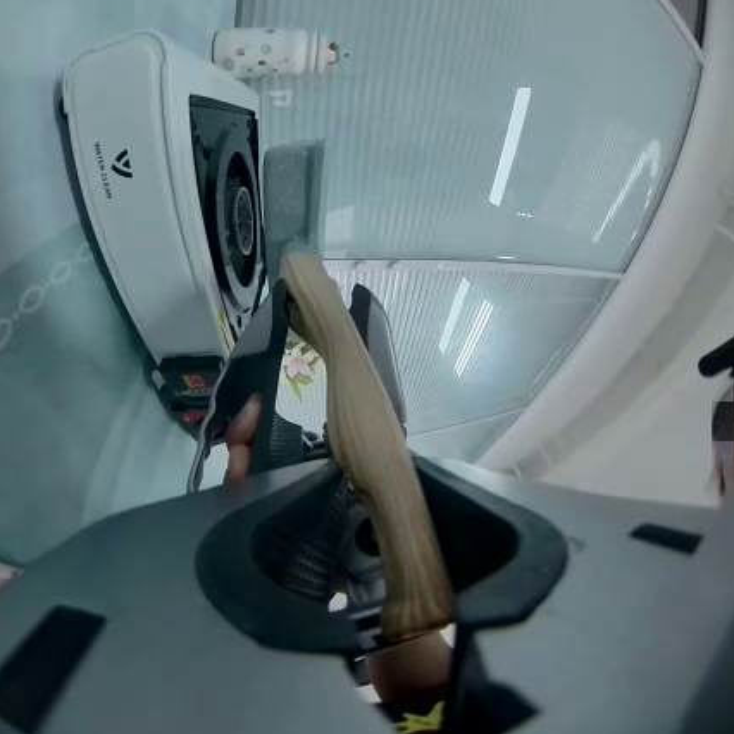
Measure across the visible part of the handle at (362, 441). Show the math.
True span ≈ 2.8 cm
Edges: (332, 450), (400, 430)
Span in pixels = √((400 - 332)² + (450 - 430)²) = 71 px
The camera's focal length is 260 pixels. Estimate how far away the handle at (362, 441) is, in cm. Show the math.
Depth = focal length · true span / span in pixels = 260 · 2.8 / 71 = 10.3 cm
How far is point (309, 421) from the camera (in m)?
1.12
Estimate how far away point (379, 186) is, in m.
0.57
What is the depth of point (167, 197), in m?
0.10
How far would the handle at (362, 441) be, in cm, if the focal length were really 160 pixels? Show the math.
Depth = focal length · true span / span in pixels = 160 · 2.8 / 71 = 6.3 cm
